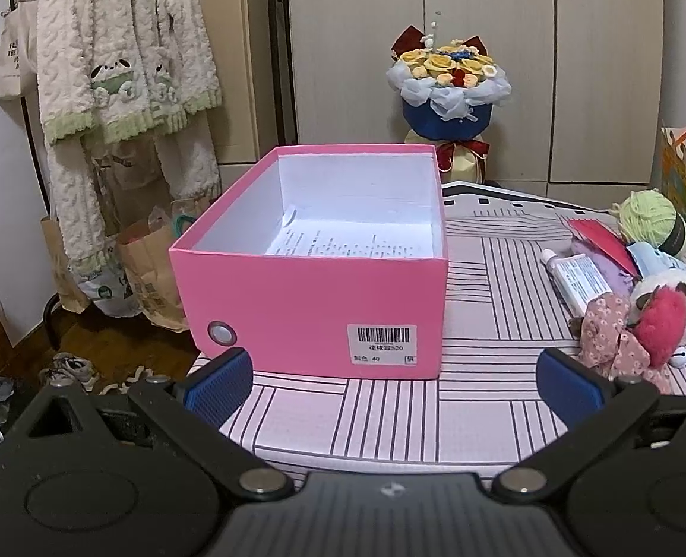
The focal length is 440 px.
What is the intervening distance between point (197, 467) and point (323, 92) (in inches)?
46.31

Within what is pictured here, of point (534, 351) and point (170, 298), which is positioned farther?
point (170, 298)

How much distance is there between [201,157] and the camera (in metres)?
1.308

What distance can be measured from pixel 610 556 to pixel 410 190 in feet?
1.747

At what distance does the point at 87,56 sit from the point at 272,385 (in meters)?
0.894

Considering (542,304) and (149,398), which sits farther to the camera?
(542,304)

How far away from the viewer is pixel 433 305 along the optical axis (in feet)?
0.979

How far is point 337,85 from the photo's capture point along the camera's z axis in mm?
1103

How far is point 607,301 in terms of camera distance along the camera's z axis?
0.310 metres

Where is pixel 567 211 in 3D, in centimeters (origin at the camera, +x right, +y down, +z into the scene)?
(35.5, -10.3, 63.4)

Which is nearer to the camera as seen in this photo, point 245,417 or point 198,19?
point 245,417

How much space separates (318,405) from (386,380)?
5.9 cm

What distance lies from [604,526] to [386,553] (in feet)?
0.098

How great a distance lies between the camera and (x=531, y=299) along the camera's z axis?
0.427 metres

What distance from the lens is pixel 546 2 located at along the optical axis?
901mm

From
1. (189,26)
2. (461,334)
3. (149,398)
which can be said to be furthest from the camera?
(189,26)

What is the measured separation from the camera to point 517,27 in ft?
3.119

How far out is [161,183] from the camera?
1403 mm

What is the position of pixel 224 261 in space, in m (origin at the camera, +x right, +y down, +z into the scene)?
(-0.085, -0.011, 0.309)

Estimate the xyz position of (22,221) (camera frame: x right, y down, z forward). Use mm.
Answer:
(-1163, -178, 1281)

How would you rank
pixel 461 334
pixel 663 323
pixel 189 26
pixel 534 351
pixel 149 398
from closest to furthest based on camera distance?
pixel 149 398 < pixel 663 323 < pixel 534 351 < pixel 461 334 < pixel 189 26

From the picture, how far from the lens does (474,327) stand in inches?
15.62

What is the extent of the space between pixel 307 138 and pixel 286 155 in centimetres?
67.3
